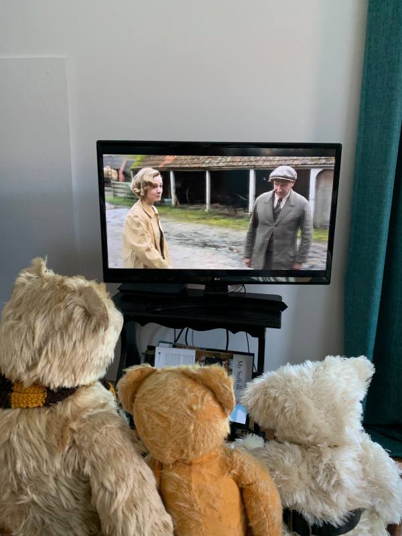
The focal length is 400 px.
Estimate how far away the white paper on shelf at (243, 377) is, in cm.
155.5
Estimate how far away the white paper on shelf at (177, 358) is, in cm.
158.7
